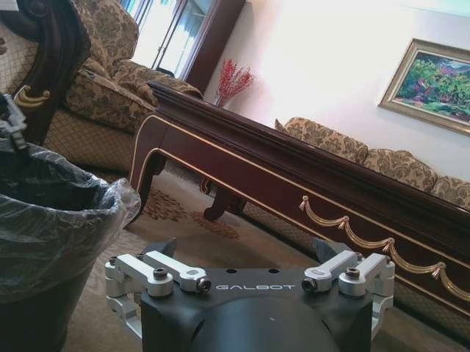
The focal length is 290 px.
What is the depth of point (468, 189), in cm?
204.7
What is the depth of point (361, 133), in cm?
263.7
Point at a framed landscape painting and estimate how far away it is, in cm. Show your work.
Pixel: (428, 91)
Endpoints: (424, 120), (448, 46)
Size in the image = sqrt((448 - 424)**2 + (120 - 46)**2) = 78 px
Physical size ~ 65.6 cm
Depth = focal length * physical size / size in the image = 290 * 65.6 / 78 = 243.9 cm
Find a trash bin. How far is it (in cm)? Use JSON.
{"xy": [62, 214], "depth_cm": 33.5}
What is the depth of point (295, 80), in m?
2.930
